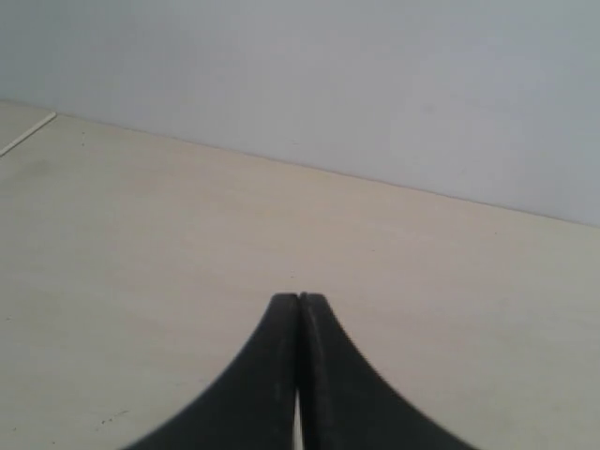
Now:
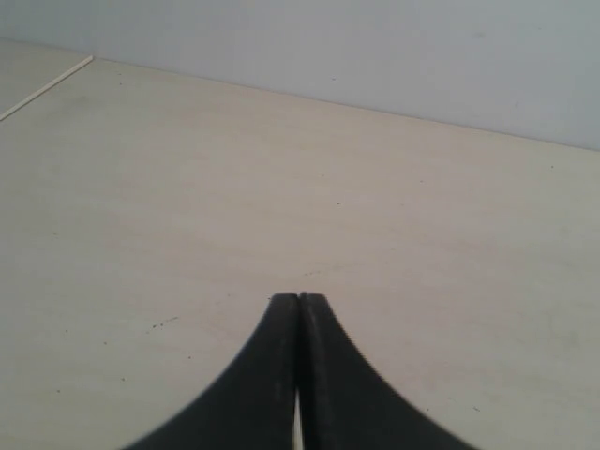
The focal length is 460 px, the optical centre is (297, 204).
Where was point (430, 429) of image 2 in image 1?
on the gripper
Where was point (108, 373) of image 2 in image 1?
out of view
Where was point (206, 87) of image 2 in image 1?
[168, 147]
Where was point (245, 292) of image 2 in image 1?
[195, 380]
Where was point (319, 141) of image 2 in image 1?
[277, 206]
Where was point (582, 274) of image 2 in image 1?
[517, 348]
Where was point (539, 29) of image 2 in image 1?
[482, 104]
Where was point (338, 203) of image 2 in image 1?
[292, 276]
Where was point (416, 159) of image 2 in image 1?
[369, 225]
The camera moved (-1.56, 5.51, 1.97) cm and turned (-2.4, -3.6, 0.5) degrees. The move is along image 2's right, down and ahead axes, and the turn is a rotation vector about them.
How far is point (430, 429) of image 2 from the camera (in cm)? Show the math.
Match in image 1: it moves with the camera, so can't triangulate
Depth: about 6.4 cm
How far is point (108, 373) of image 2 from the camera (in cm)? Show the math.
Match in image 1: out of view, so can't triangulate
Depth: about 28.8 cm
